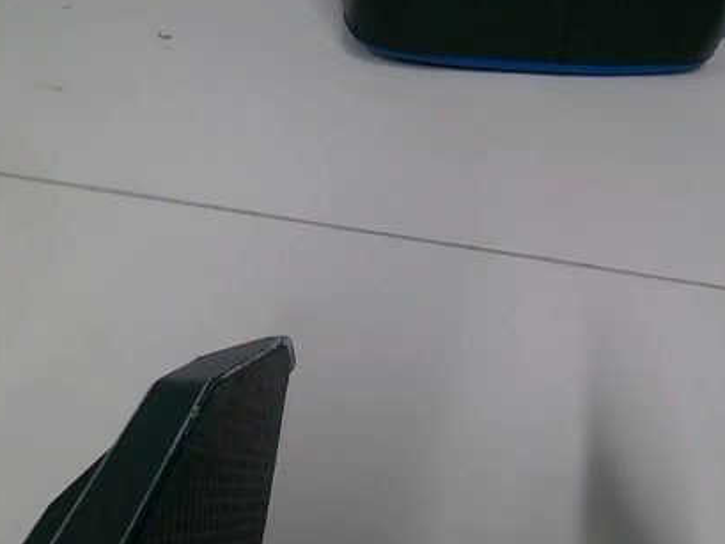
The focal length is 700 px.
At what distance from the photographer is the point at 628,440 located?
0.516 ft

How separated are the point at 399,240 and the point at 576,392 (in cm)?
7.9

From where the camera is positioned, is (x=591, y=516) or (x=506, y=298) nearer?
(x=591, y=516)

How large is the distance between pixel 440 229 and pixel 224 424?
157mm

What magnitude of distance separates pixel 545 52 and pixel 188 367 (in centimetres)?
30.5

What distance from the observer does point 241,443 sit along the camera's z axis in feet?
0.264

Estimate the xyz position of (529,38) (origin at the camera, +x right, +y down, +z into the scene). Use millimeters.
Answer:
(80, -112, 337)

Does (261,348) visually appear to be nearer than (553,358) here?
Yes

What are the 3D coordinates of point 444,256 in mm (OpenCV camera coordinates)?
(26, -5, 217)

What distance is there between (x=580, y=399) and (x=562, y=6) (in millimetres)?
229

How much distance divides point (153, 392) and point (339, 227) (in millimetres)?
155

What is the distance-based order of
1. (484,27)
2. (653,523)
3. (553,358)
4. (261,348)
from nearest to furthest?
(261,348) → (653,523) → (553,358) → (484,27)

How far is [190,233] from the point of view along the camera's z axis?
0.732 feet

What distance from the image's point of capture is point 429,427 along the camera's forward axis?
0.158 m

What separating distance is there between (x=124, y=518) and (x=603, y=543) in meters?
0.108

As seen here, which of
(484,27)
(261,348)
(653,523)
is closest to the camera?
(261,348)

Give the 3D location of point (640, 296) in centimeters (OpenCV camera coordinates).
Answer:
(8.5, 0.7, 20.7)

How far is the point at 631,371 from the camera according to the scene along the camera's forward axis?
0.177 meters

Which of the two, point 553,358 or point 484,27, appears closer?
point 553,358

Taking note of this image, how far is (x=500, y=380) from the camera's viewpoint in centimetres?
17.3

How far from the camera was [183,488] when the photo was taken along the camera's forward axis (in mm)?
65

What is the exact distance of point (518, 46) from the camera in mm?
338

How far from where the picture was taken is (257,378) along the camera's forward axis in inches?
3.50
